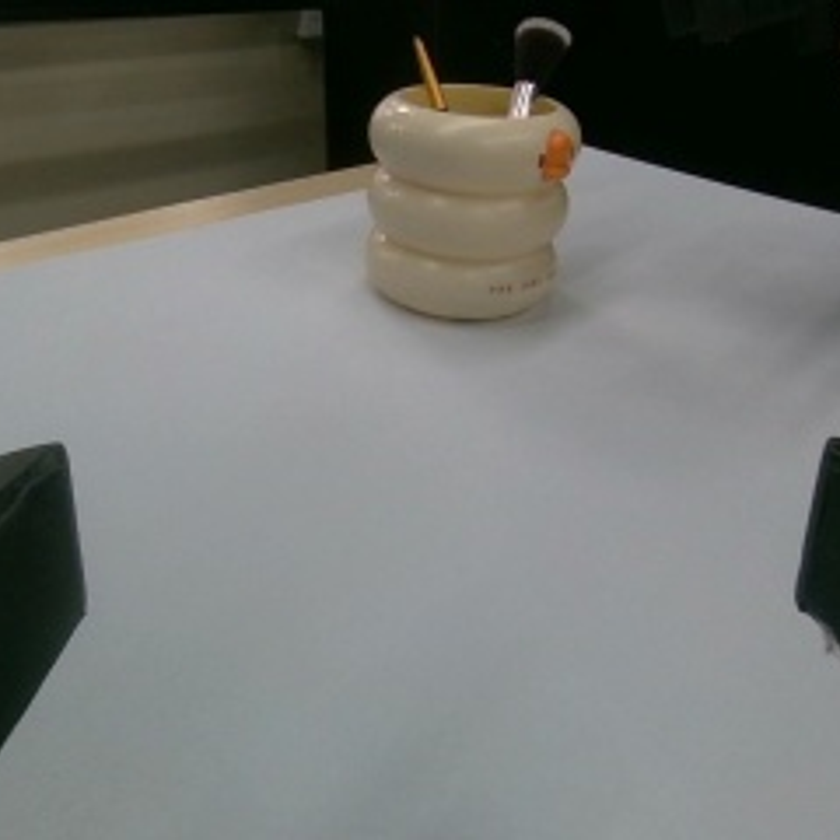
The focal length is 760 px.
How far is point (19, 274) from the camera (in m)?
0.412
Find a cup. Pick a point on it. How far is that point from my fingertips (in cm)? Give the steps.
Where the fingertips would meet: at (429, 471), depth ≈ 11.4 cm
Cup: at (470, 201), depth ≈ 35.1 cm
Forward = object depth - fingertip depth = 35.1 - 11.4 = 23.7 cm
Right of the fingertips ≈ 3.9 cm
Down from the fingertips ≈ -10.9 cm
Straight-line distance = √(forward² + right² + down²) = √(23.7² + 3.9² + (-10.9)²) = 26.4 cm
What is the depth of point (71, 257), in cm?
43.4
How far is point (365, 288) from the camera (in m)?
0.416
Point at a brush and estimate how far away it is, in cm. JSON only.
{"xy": [540, 40], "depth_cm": 36.8}
